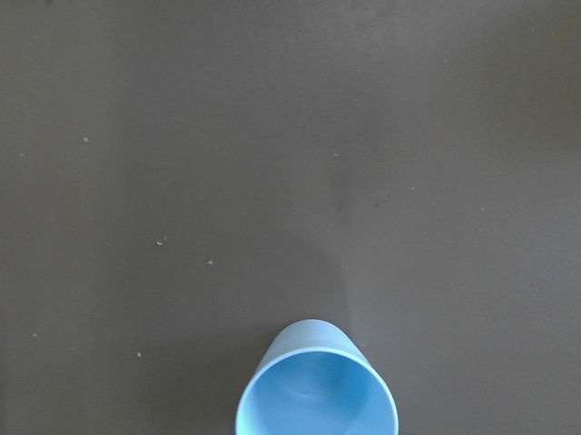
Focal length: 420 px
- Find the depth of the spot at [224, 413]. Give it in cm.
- That's 28.2 centimetres.
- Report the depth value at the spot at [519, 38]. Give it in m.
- Somewhere near 0.267 metres.
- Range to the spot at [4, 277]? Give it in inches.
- About 11.1 inches.
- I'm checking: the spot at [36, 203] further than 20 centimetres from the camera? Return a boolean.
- True
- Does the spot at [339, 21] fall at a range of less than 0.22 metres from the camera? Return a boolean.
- False
